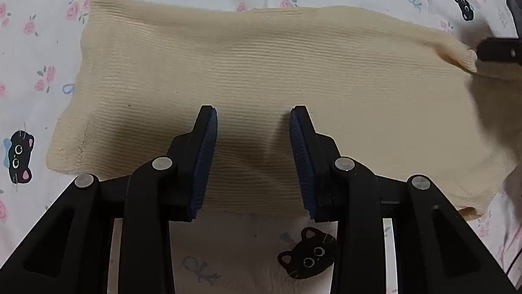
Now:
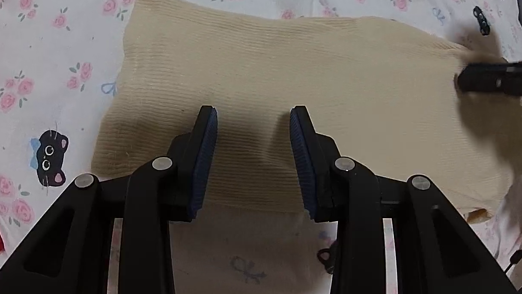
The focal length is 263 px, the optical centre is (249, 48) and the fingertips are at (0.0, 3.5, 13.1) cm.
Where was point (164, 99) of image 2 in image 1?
[116, 96]
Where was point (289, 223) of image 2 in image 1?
[248, 224]
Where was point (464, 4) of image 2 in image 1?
out of view
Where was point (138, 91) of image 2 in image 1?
[93, 89]
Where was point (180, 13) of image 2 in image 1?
[132, 12]
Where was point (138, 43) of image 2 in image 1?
[92, 43]
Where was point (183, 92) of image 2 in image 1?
[134, 89]
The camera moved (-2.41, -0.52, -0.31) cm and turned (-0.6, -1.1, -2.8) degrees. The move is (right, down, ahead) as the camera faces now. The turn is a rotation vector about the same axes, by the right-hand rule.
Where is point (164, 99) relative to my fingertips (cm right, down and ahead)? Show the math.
Same point in image 1: (116, 96)
Lens distortion: too large to triangulate
Depth by eye ~ 12.3 cm
Right of the camera ~ -4.2 cm
Down from the camera ~ 2.5 cm
Offset = (right, down, depth) - fingertips = (-4.2, 2.5, 12.3) - (0.0, 3.5, 13.1) = (-4.2, -1.0, -0.8) cm
If I closed now, would that point be between the fingertips? maybe
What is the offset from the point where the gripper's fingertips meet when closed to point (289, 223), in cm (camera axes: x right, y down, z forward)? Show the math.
Same point in image 1: (248, 224)
Lens distortion: too large to triangulate
Depth by eye ~ 11.2 cm
Right of the camera ~ 2.1 cm
Down from the camera ~ 9.0 cm
Offset = (right, down, depth) - fingertips = (2.1, 9.0, 11.2) - (0.0, 3.5, 13.1) = (2.1, 5.5, -1.9) cm
If I closed now, would that point be between the fingertips? no
